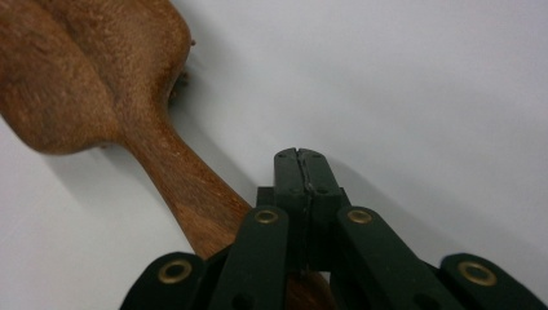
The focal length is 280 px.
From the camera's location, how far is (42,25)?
0.090m

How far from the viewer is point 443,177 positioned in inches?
3.98

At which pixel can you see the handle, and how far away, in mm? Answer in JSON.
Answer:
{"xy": [188, 187], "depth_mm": 89}

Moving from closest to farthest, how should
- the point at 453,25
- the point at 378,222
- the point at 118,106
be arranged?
the point at 378,222 → the point at 118,106 → the point at 453,25

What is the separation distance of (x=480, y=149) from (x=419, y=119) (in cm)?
2.3

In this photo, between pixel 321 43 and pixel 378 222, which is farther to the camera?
pixel 321 43

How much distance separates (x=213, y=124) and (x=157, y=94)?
0.038m

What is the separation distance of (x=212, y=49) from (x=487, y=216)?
137 millimetres

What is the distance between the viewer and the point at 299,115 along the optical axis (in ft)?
0.399

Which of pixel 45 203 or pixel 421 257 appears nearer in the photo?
pixel 421 257

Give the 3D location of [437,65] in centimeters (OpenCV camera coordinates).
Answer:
(6.8, -3.7, 11.5)

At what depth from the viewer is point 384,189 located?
0.104m

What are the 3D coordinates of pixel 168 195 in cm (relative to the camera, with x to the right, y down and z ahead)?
(-3.4, 1.3, 9.0)

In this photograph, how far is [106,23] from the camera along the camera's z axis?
90 millimetres

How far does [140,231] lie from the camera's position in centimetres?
12.0

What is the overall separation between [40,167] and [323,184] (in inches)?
5.85

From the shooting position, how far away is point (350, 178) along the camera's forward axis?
108 millimetres

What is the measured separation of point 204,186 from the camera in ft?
0.293
